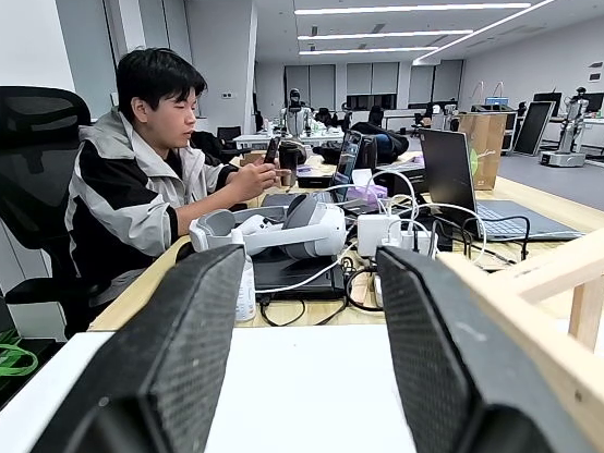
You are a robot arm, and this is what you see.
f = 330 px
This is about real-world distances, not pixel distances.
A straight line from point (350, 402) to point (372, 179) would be 91 centimetres long.
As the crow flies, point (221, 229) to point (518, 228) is 71 centimetres.
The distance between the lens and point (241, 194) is 93 centimetres.
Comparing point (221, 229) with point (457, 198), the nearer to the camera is point (221, 229).
